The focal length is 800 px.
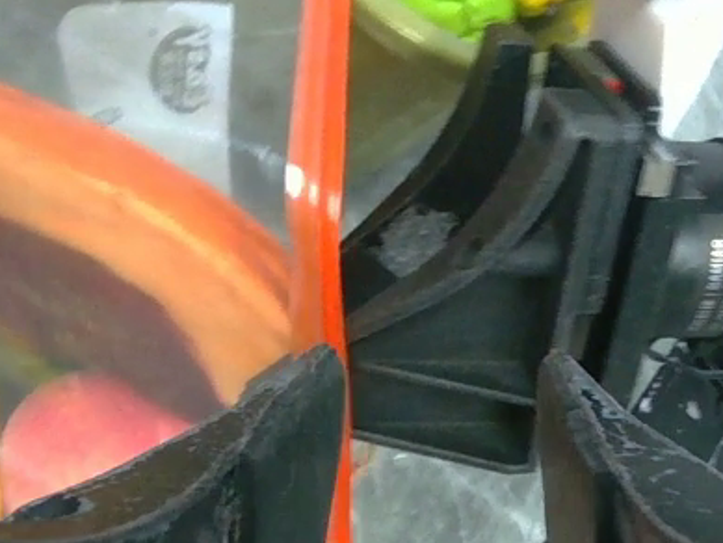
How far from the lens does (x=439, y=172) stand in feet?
0.742

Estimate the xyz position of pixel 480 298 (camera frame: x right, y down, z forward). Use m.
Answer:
(0.030, 0.007, 0.196)

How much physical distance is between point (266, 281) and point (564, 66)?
0.298ft

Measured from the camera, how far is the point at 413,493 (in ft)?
1.256

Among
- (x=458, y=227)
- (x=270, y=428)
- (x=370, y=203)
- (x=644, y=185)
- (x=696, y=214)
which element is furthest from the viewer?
(x=370, y=203)

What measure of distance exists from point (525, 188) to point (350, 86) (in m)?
0.127

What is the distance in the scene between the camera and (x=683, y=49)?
0.567ft

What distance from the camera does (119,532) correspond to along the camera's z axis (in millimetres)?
68

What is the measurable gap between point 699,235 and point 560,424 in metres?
0.111

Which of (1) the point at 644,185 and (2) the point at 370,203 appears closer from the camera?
(1) the point at 644,185

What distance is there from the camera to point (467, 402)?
21.4 cm

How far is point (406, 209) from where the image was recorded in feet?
0.761

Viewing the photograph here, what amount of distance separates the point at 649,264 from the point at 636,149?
31 mm

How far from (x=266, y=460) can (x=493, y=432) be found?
13.0cm

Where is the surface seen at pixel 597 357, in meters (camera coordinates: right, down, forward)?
(0.060, 0.022, 0.198)

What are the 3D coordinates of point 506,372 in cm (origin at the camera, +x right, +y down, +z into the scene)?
(3.8, 2.6, 20.5)

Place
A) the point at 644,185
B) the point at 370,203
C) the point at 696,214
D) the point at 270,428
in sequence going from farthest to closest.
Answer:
the point at 370,203
the point at 696,214
the point at 644,185
the point at 270,428

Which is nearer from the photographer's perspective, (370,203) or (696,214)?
(696,214)

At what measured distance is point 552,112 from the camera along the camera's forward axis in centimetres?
16.9

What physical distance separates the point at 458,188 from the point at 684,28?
0.079 metres

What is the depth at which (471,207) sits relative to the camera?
23.2 centimetres

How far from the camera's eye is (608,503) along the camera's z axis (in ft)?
0.256
